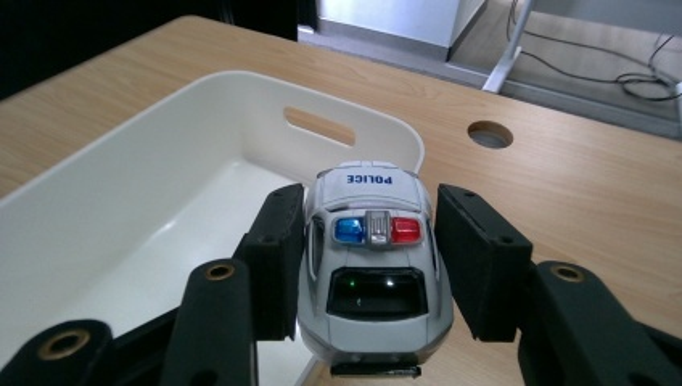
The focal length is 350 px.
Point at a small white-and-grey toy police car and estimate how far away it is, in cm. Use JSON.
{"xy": [375, 301], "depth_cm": 7.4}
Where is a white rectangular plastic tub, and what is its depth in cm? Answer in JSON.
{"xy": [140, 209], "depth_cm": 27.7}
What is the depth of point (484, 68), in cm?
167.7
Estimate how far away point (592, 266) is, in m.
0.277
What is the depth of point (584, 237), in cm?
29.6
